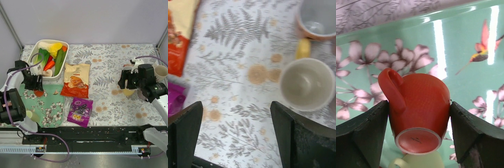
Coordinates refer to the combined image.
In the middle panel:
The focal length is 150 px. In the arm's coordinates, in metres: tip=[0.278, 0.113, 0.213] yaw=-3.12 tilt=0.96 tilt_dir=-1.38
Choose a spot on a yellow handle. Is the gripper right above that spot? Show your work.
Yellow handle: pixel (303, 49)
Where the gripper would land: (258, 98)
Gap right in the picture ≈ 0.081 m
Gap up in the picture ≈ 0.079 m
Picture right, in the arm's axes = (cos(yaw), sin(yaw)) = (cos(-3.12), sin(-3.12)) = (-1.000, -0.022)
Picture up, in the arm's axes = (-sin(yaw), cos(yaw)) = (0.022, -1.000)
Move = gap right * picture right + gap up * picture up = 0.081 * (-1.000, -0.022) + 0.079 * (0.022, -1.000) = (-0.079, -0.081) m
New position = tip + move = (0.278, 0.113) + (-0.079, -0.081) = (0.199, 0.032) m
Distance to move = sqrt((-0.079)^2 + (-0.081)^2) = 0.113 m
Lined up (within 0.02 m)? 0.113 >= 0.02, so no
